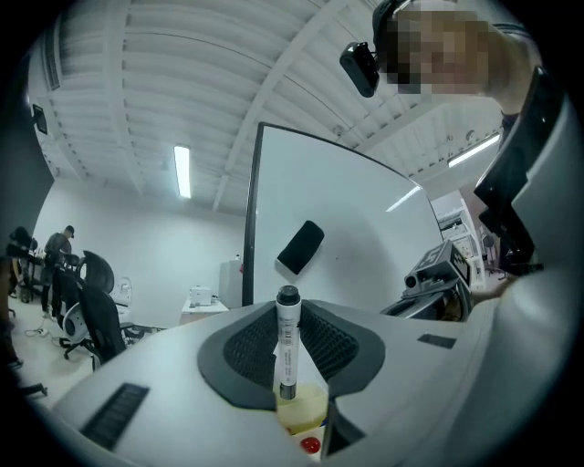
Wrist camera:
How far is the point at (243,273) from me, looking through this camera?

24.4 cm or so.

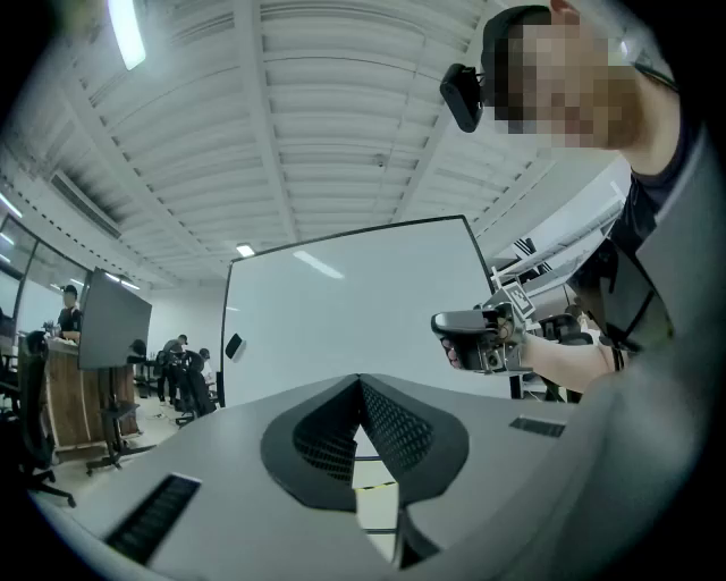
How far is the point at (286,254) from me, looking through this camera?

74.3 cm or so.

